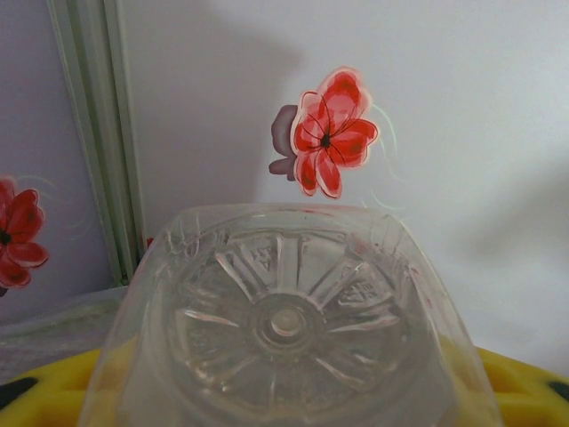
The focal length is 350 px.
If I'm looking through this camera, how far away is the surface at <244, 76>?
It's roughly 0.286m from the lens.
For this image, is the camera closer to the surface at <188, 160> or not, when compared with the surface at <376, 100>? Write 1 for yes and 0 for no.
0
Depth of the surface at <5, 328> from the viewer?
Depth: 0.313m.
